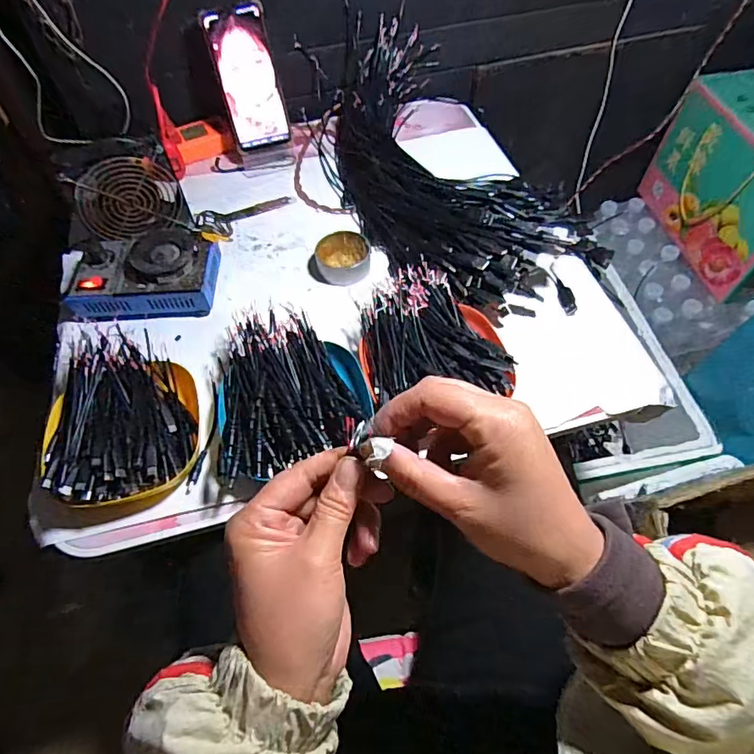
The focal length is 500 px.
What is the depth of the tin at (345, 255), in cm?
59.9
